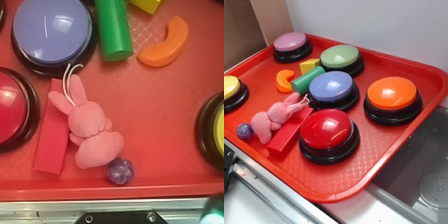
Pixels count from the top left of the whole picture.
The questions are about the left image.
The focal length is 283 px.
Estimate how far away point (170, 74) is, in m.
0.292
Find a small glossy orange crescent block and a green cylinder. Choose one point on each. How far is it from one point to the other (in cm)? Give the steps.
Small glossy orange crescent block: at (165, 43), depth: about 28.2 cm
Green cylinder: at (113, 25), depth: about 26.7 cm
Difference across the image: about 5.5 cm
Depth difference = 28.2 - 26.7 = 1.5 cm
Straight-line distance = sqrt(difference across the image^2 + depth difference^2) = sqrt(5.5^2 + 1.5^2) = 5.7 cm
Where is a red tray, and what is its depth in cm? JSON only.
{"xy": [178, 142], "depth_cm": 29.0}
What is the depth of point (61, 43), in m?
0.259
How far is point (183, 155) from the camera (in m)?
0.289
